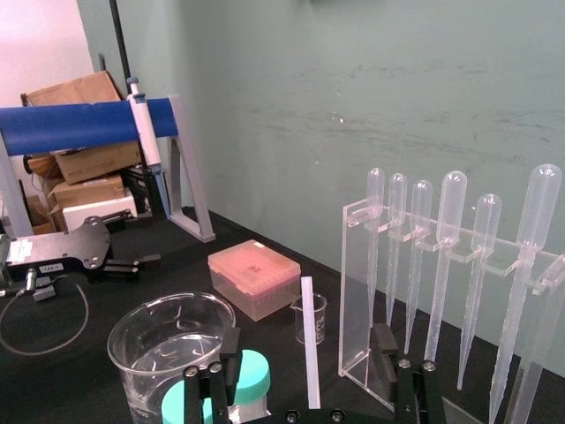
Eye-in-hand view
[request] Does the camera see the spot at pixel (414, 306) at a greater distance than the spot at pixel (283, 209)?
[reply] No.
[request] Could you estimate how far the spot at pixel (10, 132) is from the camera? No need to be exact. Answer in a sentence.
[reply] As far as I can tell, the spot at pixel (10, 132) is 49 cm from the camera.
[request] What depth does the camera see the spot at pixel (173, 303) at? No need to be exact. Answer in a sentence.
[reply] The spot at pixel (173, 303) appears at a camera distance of 31 cm.
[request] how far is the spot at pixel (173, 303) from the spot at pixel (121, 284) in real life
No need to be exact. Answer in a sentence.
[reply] As the crow flies, the spot at pixel (121, 284) to the spot at pixel (173, 303) is 30 cm.
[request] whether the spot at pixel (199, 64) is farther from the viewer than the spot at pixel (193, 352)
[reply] Yes.
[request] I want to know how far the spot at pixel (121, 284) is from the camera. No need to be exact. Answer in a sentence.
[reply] The estimated depth of the spot at pixel (121, 284) from the camera is 56 cm.
